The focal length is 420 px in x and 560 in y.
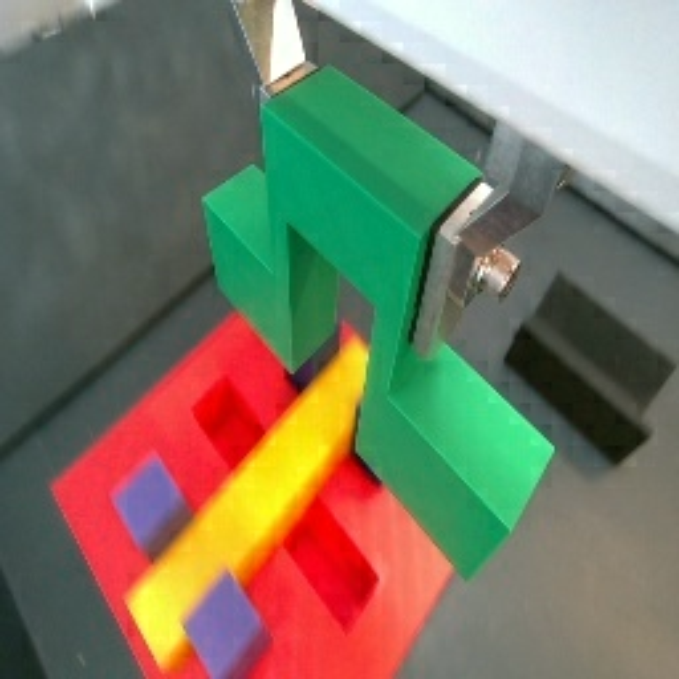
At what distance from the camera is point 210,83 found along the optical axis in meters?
0.43

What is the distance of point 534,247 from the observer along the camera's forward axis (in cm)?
48.2

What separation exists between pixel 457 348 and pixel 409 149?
1.020ft

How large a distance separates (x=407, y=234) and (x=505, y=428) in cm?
7.5

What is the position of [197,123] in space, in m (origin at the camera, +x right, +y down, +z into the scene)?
(-0.138, -0.170, 0.427)

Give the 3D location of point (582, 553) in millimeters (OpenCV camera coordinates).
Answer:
(205, 129, 336)

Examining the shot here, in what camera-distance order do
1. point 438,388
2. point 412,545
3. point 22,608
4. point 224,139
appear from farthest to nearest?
point 224,139
point 22,608
point 412,545
point 438,388

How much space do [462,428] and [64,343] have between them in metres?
0.37

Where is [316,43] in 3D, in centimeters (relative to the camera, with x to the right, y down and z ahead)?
(-1.7, -26.9, 49.6)

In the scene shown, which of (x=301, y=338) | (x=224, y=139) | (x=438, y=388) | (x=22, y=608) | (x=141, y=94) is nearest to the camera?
(x=438, y=388)

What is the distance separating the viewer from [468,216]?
0.11 m

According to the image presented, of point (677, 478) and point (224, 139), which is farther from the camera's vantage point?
point (224, 139)

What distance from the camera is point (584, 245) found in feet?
1.59

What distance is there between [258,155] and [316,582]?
1.120 feet

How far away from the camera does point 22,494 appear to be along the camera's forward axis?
0.34m

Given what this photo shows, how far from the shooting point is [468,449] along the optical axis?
0.486ft

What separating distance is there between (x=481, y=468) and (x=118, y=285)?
36.7cm

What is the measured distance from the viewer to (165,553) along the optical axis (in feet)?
0.85

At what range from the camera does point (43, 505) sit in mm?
342

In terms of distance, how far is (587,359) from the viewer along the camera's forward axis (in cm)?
40.9

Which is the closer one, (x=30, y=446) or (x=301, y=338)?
(x=301, y=338)

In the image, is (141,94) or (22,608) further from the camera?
(141,94)
